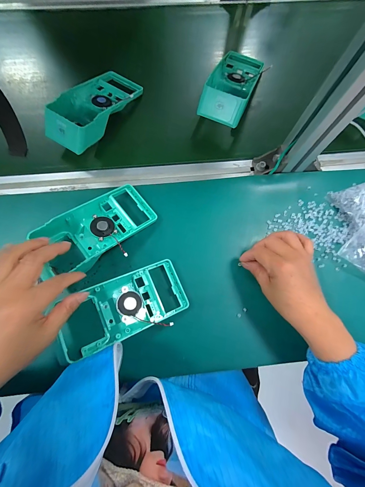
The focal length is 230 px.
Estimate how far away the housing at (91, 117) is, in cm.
40.8
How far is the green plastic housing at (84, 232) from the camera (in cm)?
34.7
